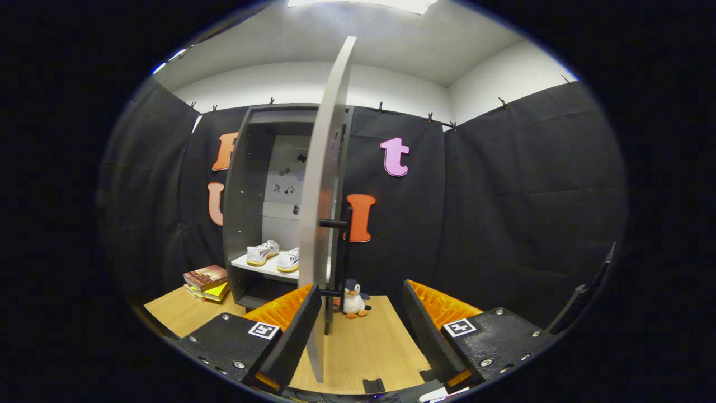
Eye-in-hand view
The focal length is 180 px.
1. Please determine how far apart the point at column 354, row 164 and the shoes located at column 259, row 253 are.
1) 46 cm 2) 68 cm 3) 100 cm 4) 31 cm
2)
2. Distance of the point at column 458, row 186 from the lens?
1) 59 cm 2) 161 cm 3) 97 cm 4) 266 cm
3)
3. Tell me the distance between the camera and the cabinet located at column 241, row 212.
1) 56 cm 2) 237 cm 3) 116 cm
1)
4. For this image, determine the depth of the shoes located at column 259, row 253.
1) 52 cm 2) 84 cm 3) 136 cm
1)
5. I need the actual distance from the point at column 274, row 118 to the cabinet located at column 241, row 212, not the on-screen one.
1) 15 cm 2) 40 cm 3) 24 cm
2)
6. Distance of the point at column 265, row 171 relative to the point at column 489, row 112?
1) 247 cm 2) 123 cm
2)
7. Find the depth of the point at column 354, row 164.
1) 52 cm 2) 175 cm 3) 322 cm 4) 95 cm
4)
